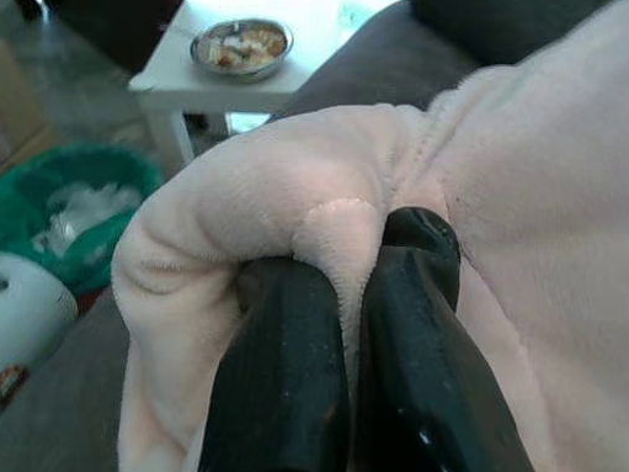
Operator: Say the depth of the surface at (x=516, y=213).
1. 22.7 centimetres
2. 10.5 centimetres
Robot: 2
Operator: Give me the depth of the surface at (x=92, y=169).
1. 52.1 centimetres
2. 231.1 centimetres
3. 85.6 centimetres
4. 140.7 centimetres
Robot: 3
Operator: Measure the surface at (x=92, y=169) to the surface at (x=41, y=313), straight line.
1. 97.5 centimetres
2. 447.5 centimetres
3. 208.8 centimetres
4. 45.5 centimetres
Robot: 4
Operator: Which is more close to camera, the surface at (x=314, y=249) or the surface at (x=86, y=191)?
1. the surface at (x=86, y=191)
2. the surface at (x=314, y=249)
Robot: 2
